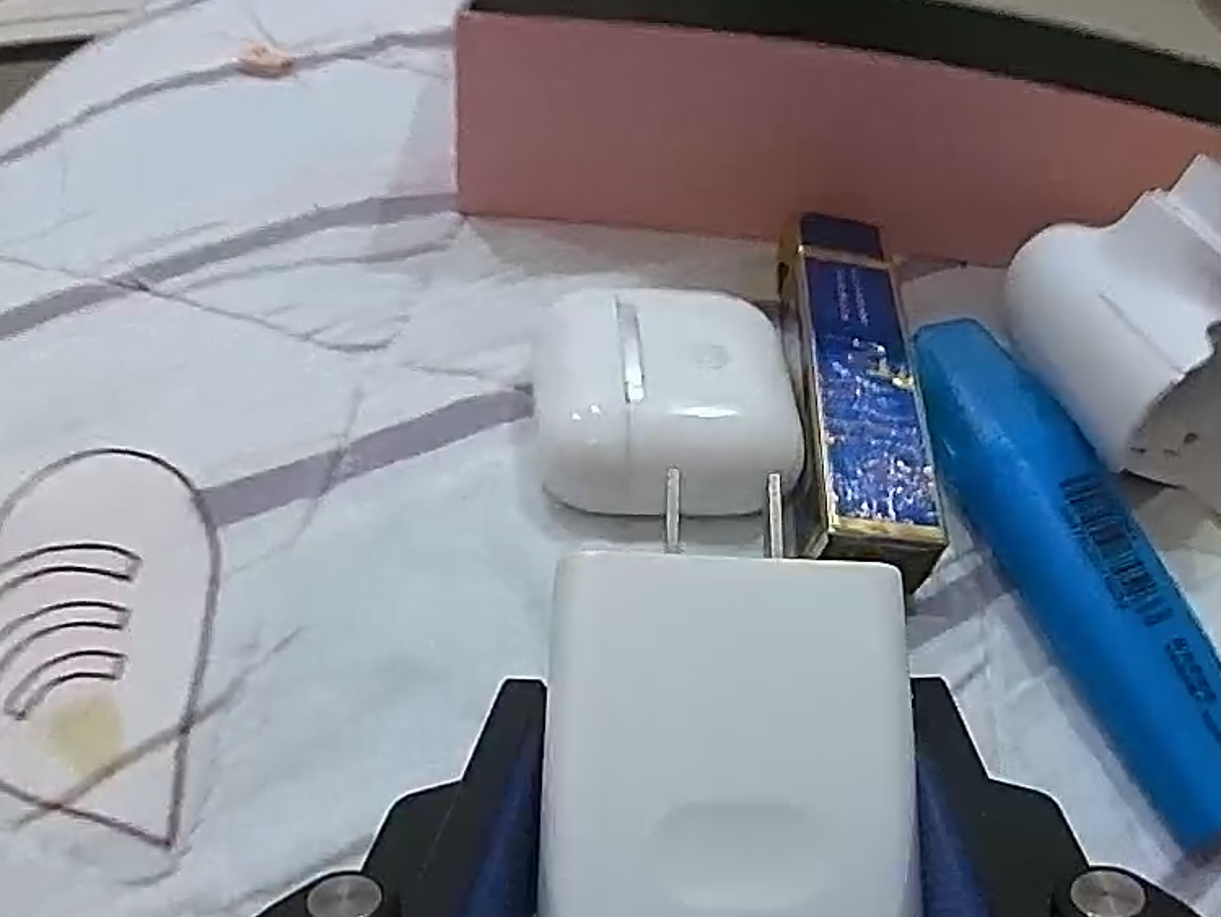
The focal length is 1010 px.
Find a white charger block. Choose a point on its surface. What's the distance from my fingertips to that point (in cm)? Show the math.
Where the fingertips would meet: pixel (711, 709), depth ~ 13.1 cm
White charger block: pixel (733, 769), depth ~ 9.6 cm
Forward = object depth - fingertip depth = 9.6 - 13.1 = -3.5 cm
Right of the fingertips ~ 0.2 cm
Down from the fingertips ~ -0.3 cm
Total distance = sqrt(forward**2 + right**2 + down**2) = sqrt((-3.5)**2 + 0.2**2 + (-0.3)**2) = 3.5 cm
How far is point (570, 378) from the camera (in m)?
0.152
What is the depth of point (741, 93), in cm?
18.1
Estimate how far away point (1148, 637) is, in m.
0.143
